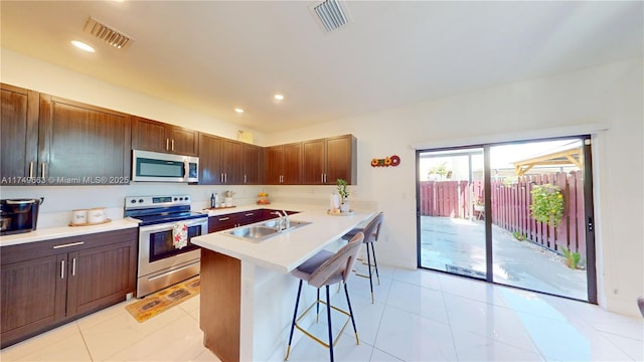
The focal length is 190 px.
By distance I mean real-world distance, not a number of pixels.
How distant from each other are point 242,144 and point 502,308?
4481 millimetres

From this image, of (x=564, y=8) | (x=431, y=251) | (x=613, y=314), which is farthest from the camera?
(x=431, y=251)

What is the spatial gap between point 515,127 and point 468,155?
1.95 feet

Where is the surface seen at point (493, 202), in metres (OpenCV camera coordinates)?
(2.36, 0.30, 2.69)

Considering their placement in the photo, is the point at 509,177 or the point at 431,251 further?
the point at 431,251

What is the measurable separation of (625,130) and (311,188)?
4.02 m

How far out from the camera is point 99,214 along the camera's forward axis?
2.21m

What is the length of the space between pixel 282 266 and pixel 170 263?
222cm

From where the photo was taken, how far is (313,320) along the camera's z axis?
191 centimetres

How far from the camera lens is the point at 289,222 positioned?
219 cm

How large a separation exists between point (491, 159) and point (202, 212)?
4.28 meters

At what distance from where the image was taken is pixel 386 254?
3.27 meters

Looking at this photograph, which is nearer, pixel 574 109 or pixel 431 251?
pixel 574 109

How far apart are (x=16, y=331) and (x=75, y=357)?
0.64m

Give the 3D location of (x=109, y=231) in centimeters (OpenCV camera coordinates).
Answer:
(-223, 53, 204)

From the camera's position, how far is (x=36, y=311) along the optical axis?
170 centimetres

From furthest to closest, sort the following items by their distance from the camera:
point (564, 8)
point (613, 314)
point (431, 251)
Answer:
point (431, 251)
point (613, 314)
point (564, 8)

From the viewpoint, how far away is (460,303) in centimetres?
222

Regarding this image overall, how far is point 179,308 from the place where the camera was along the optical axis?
6.86 feet

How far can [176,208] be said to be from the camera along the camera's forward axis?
3033 mm

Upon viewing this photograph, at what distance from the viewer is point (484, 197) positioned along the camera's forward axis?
107 inches

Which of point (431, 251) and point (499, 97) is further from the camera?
point (431, 251)

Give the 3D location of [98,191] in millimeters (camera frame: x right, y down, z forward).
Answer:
(-2728, 129, 2375)
